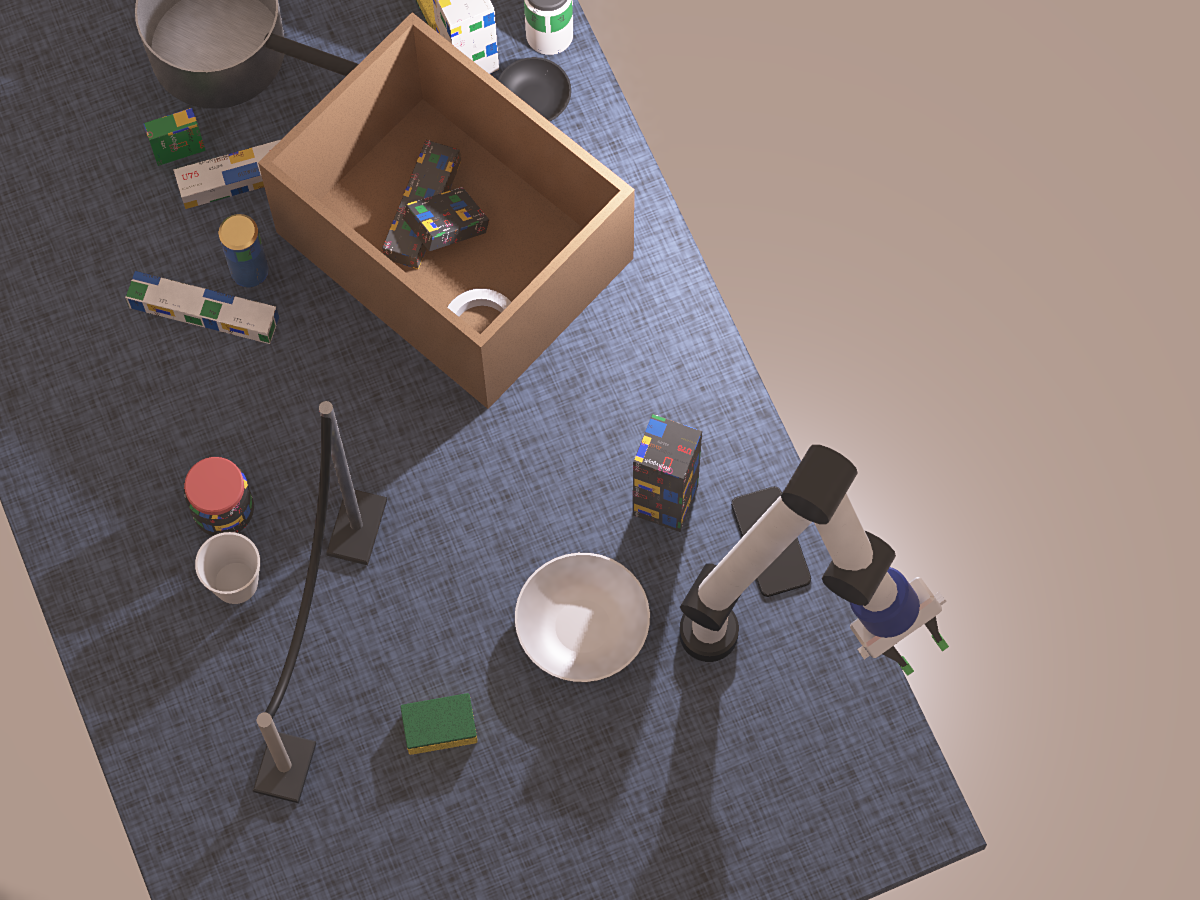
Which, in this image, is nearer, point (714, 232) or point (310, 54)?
point (310, 54)

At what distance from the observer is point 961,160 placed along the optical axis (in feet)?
16.660

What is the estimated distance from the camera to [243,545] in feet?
12.418

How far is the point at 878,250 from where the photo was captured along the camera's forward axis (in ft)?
16.463

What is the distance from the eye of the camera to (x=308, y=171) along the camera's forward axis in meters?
3.925

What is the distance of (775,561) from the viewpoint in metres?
3.829

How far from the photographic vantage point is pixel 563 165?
3.872 meters

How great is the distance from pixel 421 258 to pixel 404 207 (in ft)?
0.243

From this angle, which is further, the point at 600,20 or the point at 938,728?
the point at 600,20

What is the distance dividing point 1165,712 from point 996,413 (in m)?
0.585

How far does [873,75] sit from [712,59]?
289mm

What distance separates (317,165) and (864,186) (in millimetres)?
1414

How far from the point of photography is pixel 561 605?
12.512ft

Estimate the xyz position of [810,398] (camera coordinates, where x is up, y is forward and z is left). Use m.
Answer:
(0.088, 4.922, -0.360)

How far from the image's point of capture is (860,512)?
4.849 metres

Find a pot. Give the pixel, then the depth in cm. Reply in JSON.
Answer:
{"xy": [221, 48], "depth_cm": 410.8}

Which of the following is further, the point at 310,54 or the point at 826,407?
the point at 826,407

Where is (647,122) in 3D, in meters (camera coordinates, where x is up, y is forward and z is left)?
(0.582, 5.108, -0.084)
